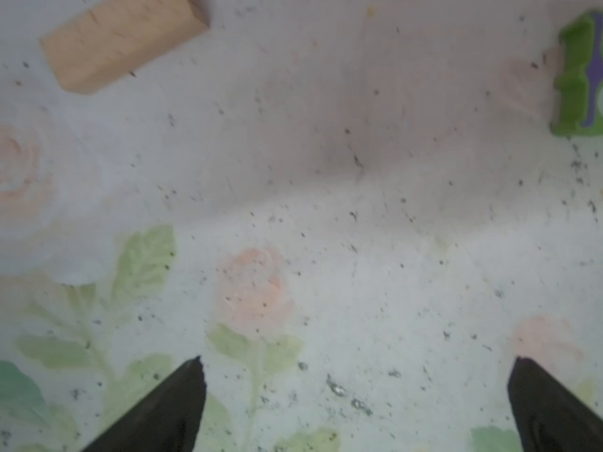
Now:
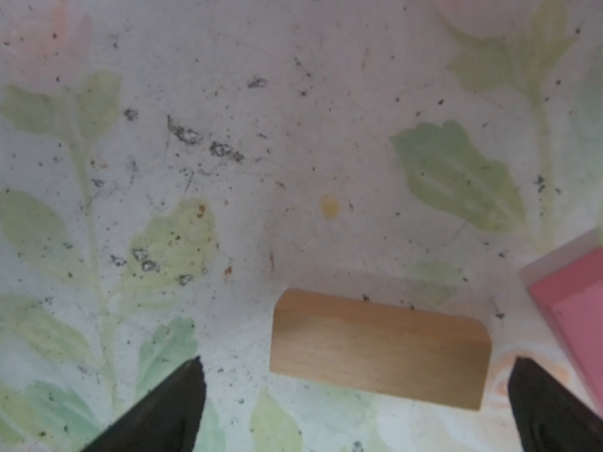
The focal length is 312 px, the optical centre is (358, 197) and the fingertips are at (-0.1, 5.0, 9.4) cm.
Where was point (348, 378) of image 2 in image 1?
out of view
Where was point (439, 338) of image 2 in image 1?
out of view
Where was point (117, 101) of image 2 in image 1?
[295, 356]
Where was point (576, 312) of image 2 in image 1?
out of view
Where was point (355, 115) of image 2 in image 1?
[453, 410]
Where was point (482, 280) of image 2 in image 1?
out of view
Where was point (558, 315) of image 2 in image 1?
out of view
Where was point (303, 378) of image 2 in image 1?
out of view
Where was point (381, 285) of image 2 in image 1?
out of view
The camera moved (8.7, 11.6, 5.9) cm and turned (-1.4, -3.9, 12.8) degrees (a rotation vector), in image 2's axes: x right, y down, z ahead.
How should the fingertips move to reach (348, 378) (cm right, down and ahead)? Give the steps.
In image 1: out of view, so can't triangulate
Depth ≈ 11.0 cm
Right of the camera ≈ -0.4 cm
Down from the camera ≈ 5.9 cm
From the fingertips = (right, down, depth) - fingertips = (-0.4, 5.9, 11.0) - (-0.1, 5.0, 9.4) = (-0.3, 0.9, 1.6) cm
Between the fingers? maybe
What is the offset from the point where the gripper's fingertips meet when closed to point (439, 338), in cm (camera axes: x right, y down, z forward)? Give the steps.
In image 1: out of view, so can't triangulate
Depth ≈ 10.6 cm
Right of the camera ≈ 2.7 cm
Down from the camera ≈ 4.5 cm
From the fingertips = (right, down, depth) - fingertips = (2.7, 4.5, 10.6) - (-0.1, 5.0, 9.4) = (2.8, -0.5, 1.2) cm
Between the fingers? maybe
